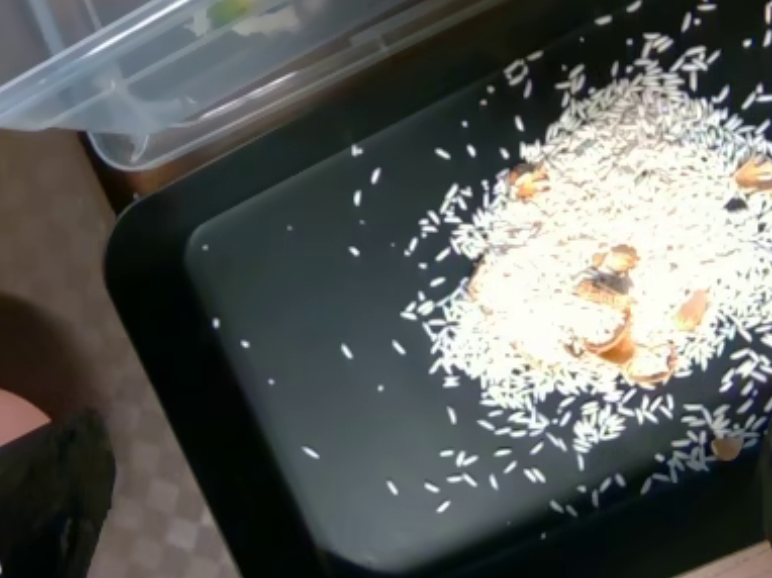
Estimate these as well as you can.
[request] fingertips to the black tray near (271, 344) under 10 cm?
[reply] No
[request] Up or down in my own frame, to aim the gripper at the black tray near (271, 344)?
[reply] Down
